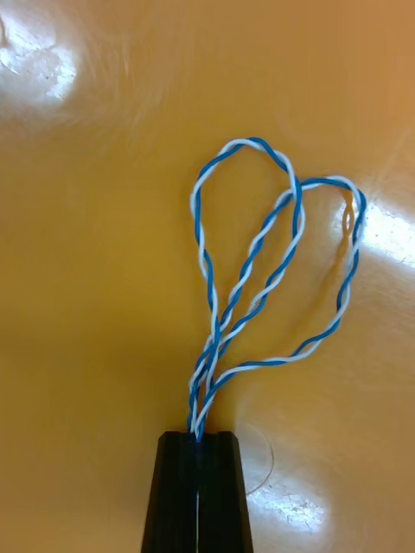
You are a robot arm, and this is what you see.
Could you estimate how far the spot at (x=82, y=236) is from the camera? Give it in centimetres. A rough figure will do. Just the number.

9

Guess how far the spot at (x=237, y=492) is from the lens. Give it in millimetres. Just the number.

81

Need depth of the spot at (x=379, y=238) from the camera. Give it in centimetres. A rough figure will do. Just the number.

9

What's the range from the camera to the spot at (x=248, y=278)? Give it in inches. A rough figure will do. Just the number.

4

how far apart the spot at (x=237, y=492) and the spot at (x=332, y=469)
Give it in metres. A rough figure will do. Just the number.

0.04

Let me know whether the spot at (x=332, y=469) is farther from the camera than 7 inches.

no

